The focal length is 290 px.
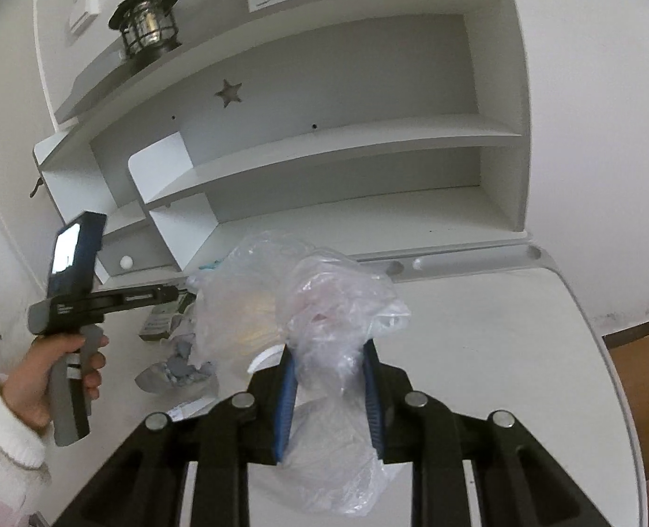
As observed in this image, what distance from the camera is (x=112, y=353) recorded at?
304 millimetres

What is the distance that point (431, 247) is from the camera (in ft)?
1.059

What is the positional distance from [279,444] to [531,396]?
0.194 meters

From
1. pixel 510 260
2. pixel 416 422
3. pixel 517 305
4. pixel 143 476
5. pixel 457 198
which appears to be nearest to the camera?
pixel 143 476

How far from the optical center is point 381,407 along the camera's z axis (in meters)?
0.077

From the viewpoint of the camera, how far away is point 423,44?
305 mm

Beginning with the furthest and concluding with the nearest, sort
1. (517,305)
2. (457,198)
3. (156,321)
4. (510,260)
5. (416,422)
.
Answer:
(457,198) > (156,321) > (510,260) > (517,305) > (416,422)

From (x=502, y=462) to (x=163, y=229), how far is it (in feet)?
1.470

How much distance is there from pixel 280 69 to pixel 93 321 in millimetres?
399

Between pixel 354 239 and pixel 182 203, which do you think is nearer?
pixel 354 239

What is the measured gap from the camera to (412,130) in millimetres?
305

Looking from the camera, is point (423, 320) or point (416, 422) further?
point (423, 320)

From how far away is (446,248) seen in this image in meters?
0.315

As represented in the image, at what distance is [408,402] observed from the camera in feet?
0.241

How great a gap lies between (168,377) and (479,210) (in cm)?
43.0

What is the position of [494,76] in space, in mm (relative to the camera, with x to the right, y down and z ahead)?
(208, -236, 255)

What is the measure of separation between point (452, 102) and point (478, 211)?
171 millimetres

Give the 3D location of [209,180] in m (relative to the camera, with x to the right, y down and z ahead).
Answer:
(-0.144, -0.104, 0.329)

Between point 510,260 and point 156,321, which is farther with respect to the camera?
point 156,321

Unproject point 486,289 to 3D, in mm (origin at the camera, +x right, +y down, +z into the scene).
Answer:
(159, 24, 250)

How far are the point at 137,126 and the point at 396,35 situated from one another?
0.472 metres

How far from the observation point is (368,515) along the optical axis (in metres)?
0.127

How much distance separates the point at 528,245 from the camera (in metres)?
0.281
